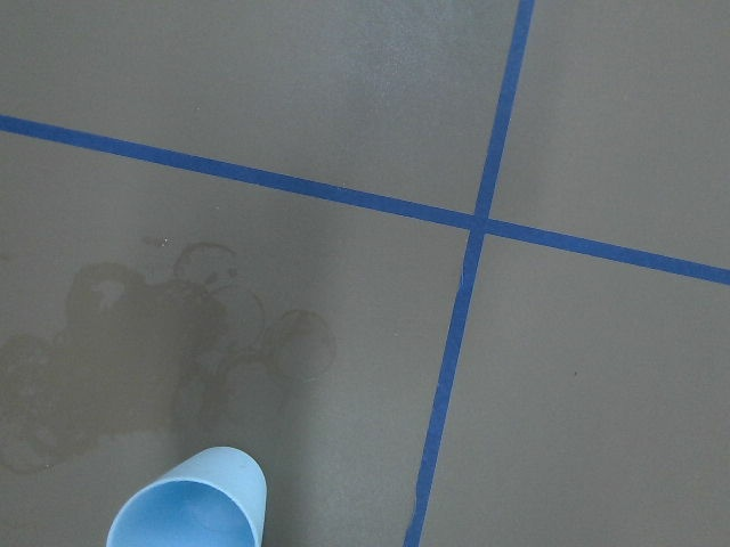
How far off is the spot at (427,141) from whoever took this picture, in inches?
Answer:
13.6 in.
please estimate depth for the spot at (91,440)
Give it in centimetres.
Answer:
34.1 cm.
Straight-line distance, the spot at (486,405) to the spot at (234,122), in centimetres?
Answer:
24.8 cm.
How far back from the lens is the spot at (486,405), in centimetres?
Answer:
34.6 cm.
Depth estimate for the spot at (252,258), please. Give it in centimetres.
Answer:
34.4 cm.
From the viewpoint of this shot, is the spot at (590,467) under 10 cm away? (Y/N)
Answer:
N.
